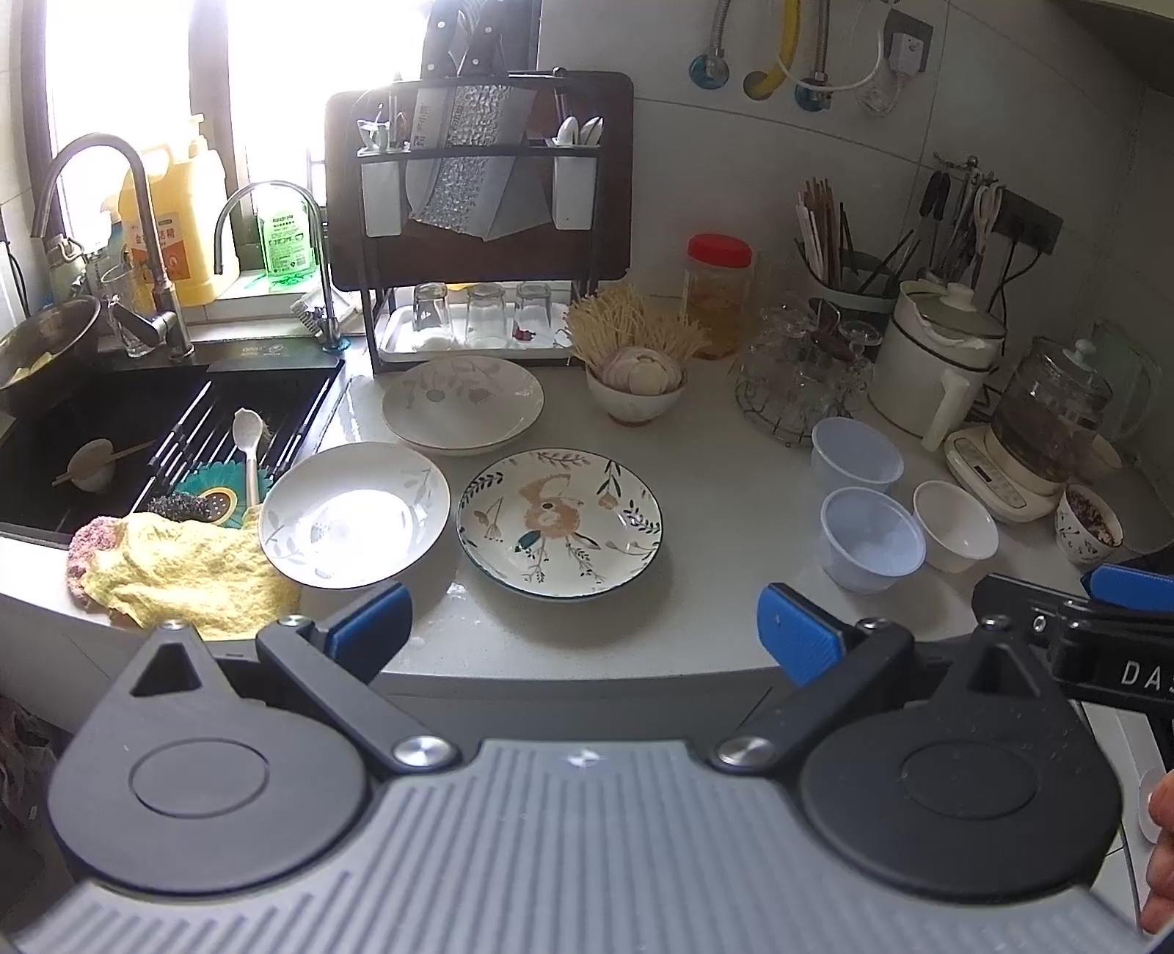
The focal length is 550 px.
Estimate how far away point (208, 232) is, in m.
0.70
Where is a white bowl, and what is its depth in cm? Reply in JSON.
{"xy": [960, 531], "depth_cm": 54.4}
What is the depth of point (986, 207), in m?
0.61
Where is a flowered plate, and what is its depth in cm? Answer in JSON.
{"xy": [556, 521], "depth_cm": 52.2}
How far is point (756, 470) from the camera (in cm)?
61.9
